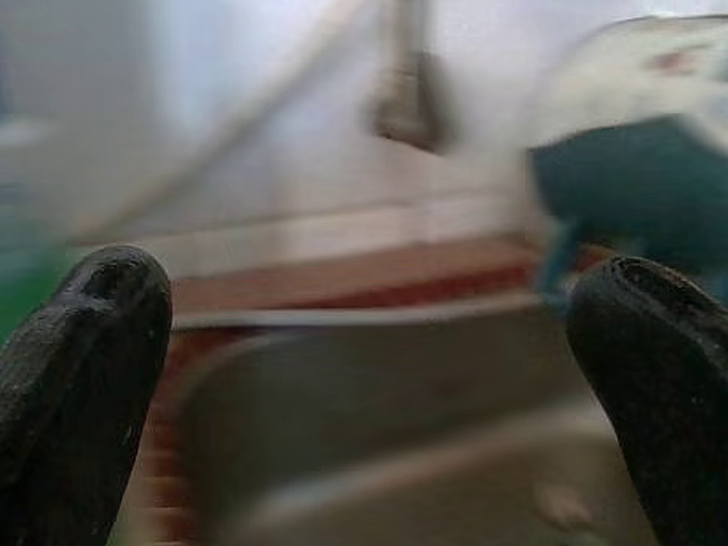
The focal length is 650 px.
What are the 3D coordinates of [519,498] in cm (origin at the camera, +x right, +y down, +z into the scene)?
(11.6, 16.8, 49.9)

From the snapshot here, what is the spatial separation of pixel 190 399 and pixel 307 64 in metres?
0.236

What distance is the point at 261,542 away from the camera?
0.435 meters

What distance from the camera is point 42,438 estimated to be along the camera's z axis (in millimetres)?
61

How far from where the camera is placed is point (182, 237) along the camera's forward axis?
0.455 m

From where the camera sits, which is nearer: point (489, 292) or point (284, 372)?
point (284, 372)

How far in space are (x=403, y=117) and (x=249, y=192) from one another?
122mm

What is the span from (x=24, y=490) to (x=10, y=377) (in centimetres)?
1.2

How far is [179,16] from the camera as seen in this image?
395 millimetres

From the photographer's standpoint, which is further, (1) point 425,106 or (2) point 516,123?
(2) point 516,123

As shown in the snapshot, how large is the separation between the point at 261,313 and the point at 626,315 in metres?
0.343

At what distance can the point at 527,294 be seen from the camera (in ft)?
1.577

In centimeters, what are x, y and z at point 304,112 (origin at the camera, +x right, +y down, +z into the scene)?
(-4.3, -11.5, 45.3)

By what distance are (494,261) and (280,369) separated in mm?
196

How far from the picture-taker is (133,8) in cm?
38.3

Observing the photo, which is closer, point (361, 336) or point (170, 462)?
point (170, 462)

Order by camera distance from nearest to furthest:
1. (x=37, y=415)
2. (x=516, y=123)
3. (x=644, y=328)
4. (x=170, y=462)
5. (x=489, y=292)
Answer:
1. (x=37, y=415)
2. (x=644, y=328)
3. (x=170, y=462)
4. (x=489, y=292)
5. (x=516, y=123)

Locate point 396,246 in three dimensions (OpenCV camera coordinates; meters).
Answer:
(0.026, -0.023, 0.532)

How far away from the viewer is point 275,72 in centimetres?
43.3

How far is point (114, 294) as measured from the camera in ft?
0.266

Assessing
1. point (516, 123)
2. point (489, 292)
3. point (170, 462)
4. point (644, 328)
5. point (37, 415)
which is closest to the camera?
point (37, 415)

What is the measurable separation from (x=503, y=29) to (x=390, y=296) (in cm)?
22.1

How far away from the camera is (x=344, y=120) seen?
468 millimetres
